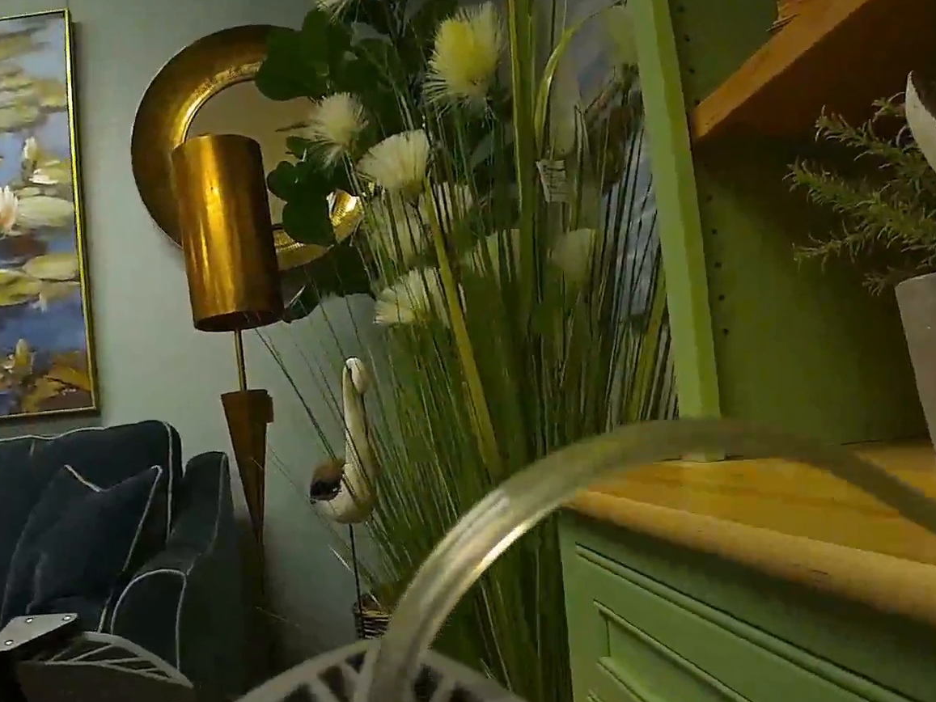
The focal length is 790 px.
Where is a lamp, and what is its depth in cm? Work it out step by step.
Position in the image: (218, 170)
Opposite edges: (212, 134), (263, 509)
Apparent size = √((263 - 212)² + (509 - 134)²) = 378 px
Actual size ≈ 86.9 cm
Depth = focal length · actual size / apparent size = 790 · 86.9 / 378 = 181.6 cm
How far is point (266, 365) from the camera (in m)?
2.303
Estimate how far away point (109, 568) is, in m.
1.566
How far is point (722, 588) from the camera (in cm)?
40.6
